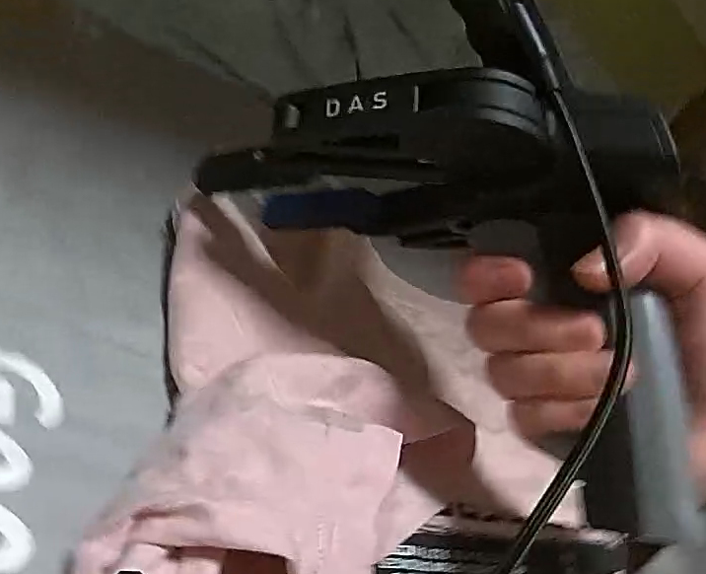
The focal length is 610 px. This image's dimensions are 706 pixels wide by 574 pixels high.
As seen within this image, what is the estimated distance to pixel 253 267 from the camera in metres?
0.262

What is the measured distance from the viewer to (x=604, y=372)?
0.172 m

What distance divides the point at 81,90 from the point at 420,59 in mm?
345

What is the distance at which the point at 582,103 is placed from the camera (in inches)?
6.30

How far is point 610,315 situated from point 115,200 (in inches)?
8.10

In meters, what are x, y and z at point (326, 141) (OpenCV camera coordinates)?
(-0.007, -0.043, 0.175)

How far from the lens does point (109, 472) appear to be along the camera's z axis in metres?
0.153

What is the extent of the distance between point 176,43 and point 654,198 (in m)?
0.412

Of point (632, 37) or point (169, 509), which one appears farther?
point (632, 37)

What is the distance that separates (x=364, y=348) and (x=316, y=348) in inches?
1.24

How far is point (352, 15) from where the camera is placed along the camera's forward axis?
0.537 meters

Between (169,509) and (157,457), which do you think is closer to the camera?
(169,509)

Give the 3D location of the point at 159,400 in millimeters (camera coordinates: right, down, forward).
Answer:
(-62, 36, 185)

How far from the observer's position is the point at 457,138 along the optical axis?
16.6cm

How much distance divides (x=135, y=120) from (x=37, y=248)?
15.7 cm

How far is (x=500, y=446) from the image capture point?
301 mm

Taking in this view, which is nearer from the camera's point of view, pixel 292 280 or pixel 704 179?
pixel 292 280

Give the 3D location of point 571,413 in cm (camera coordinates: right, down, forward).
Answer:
(7.0, 3.7, 18.2)

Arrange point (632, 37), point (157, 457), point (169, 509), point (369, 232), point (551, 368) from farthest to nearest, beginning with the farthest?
1. point (632, 37)
2. point (369, 232)
3. point (551, 368)
4. point (157, 457)
5. point (169, 509)

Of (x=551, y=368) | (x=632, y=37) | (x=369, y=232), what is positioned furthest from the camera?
(x=632, y=37)

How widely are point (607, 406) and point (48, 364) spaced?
163 millimetres

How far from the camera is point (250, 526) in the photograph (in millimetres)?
145

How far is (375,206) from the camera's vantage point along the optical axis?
0.809 ft
